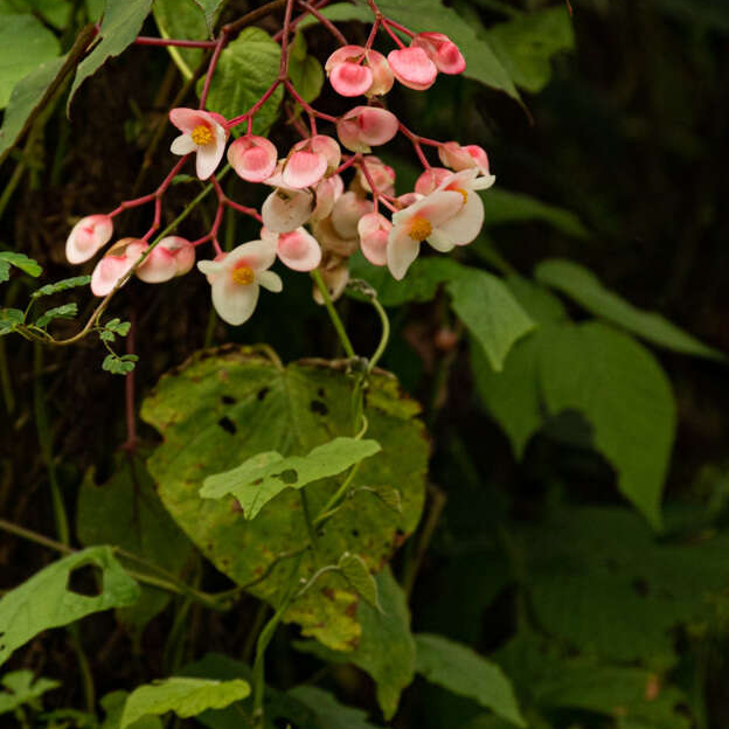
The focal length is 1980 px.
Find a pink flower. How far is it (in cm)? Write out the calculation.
Pixel: (241, 279)
Endpoints: (220, 314), (266, 241)
Apparent size = √((266 − 220)² + (314 − 241)²) = 86 px
True size ≈ 3.2 cm
Distance = focal length × true size ÷ apparent size = 1980 × 3.2 ÷ 86 = 73.7 cm
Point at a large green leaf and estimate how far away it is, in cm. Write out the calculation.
Pixel: (287, 424)
Endpoints: (181, 368), (380, 564)
Apparent size = √((380 − 181)² + (564 − 368)²) = 279 px
True size ≈ 11.2 cm
Distance = focal length × true size ÷ apparent size = 1980 × 11.2 ÷ 279 = 79.5 cm
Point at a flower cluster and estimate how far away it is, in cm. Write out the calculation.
Pixel: (306, 186)
Endpoints: (70, 262), (478, 148)
Apparent size = √((478 − 70)² + (262 − 148)²) = 424 px
True size ≈ 15.0 cm
Distance = focal length × true size ÷ apparent size = 1980 × 15.0 ÷ 424 = 70.0 cm
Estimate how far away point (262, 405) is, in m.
0.800
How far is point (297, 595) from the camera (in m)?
0.767
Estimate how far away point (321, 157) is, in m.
0.675
